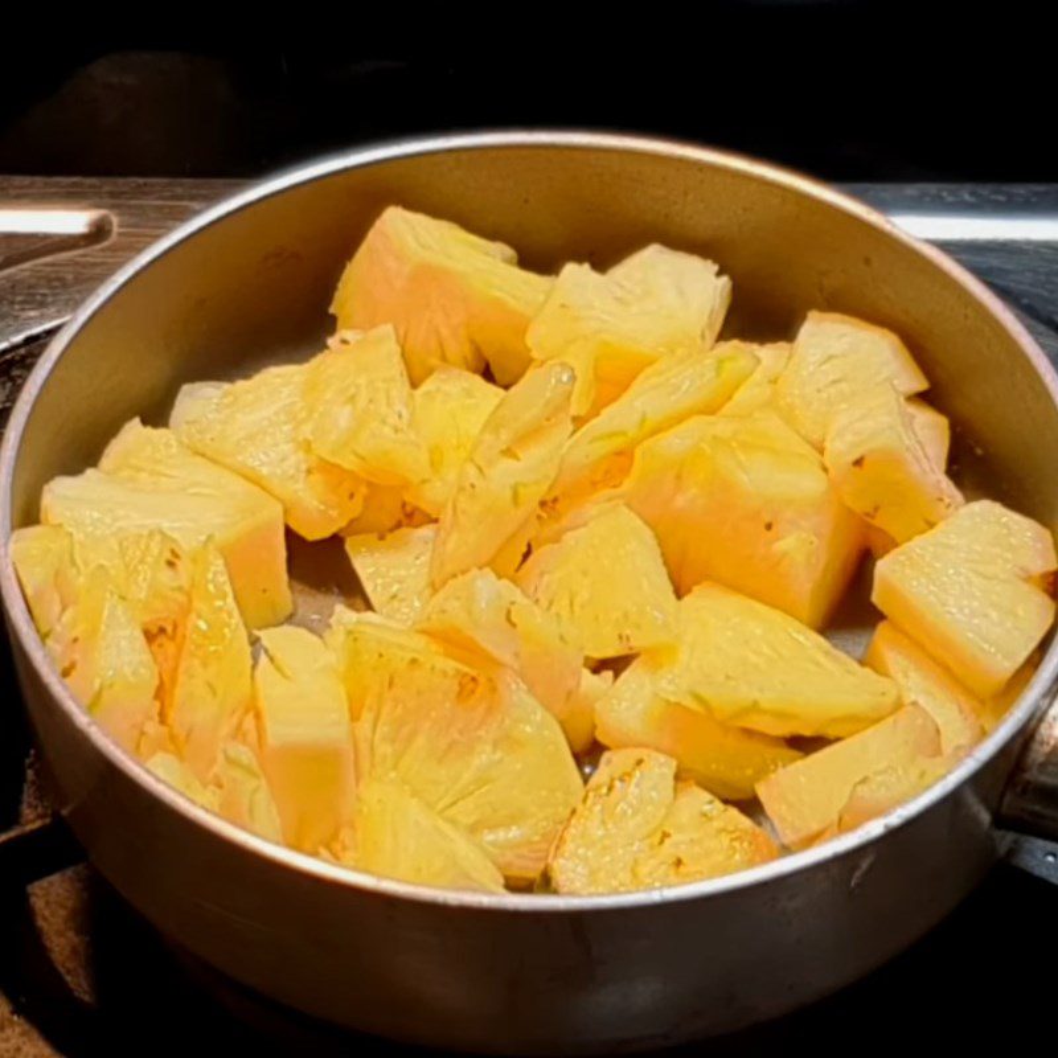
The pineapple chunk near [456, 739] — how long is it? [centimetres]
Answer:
5.4
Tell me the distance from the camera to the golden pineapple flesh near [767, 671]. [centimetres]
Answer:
50.4
